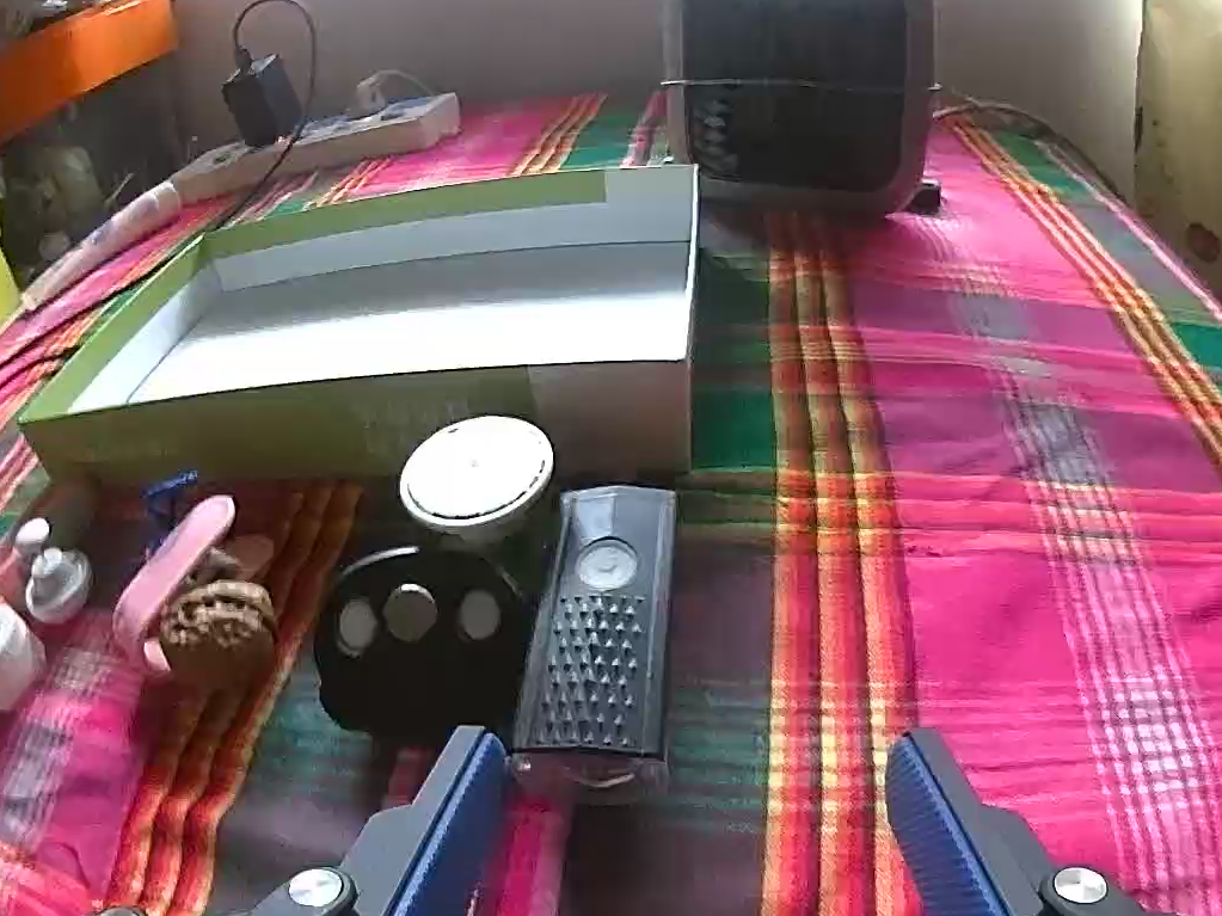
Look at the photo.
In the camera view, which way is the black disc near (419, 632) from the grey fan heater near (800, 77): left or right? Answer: left
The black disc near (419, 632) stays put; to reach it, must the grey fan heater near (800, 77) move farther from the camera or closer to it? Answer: closer
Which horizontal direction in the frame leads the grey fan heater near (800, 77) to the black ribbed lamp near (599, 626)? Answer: left
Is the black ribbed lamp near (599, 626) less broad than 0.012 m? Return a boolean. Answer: False
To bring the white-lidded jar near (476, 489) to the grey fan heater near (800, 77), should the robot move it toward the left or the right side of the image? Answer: right
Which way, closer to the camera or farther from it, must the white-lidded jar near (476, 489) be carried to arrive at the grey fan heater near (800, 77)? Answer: farther
